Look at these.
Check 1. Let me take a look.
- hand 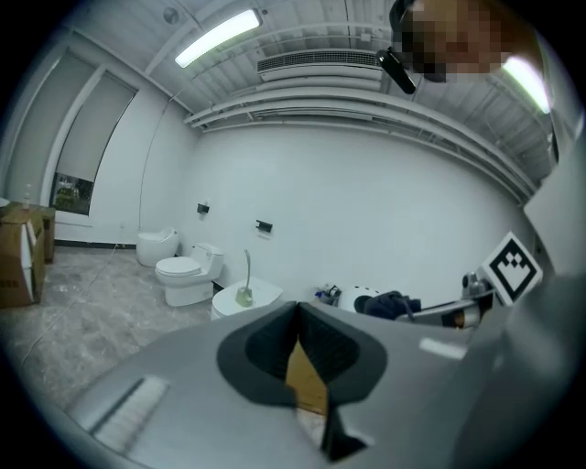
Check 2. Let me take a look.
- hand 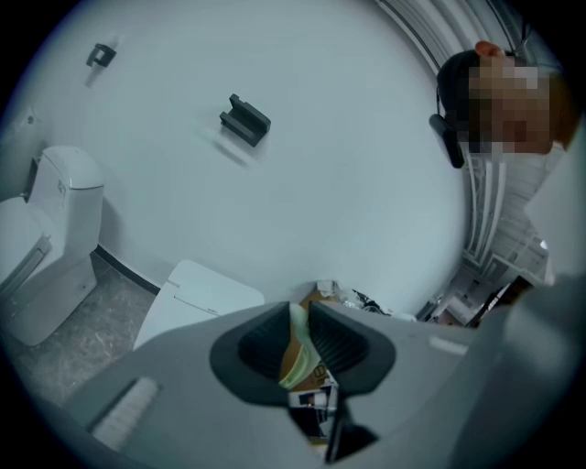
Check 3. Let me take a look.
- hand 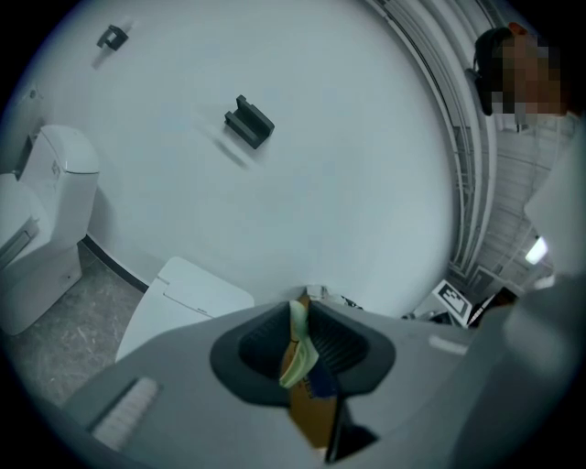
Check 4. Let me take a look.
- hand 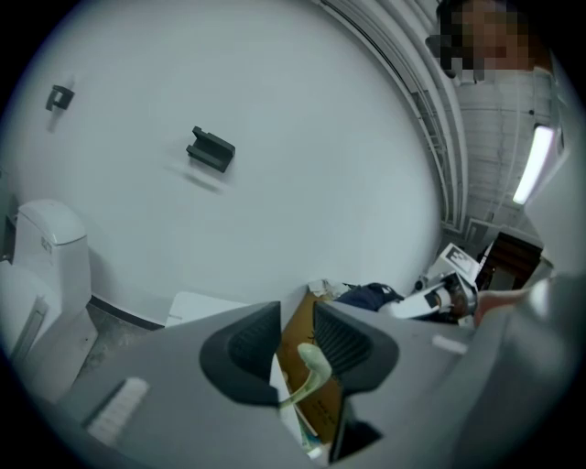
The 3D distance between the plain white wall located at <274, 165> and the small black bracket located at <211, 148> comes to 0.28 meters.
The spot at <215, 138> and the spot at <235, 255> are 0.51 meters apart.
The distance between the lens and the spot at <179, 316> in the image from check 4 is 0.36 meters.
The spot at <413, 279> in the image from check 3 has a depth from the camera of 1.33 meters.
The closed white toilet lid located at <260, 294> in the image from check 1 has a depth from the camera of 1.15 meters.
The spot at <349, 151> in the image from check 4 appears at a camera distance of 0.71 meters.
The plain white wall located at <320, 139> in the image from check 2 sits 0.52 meters from the camera.
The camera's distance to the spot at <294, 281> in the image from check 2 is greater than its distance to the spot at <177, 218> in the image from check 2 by 0.28 meters.
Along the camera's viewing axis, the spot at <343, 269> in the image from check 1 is 1.30 meters out.
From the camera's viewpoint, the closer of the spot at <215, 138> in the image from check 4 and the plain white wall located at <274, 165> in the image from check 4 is the spot at <215, 138> in the image from check 4.
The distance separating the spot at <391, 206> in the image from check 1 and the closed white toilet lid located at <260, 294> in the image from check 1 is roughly 1.52 meters.
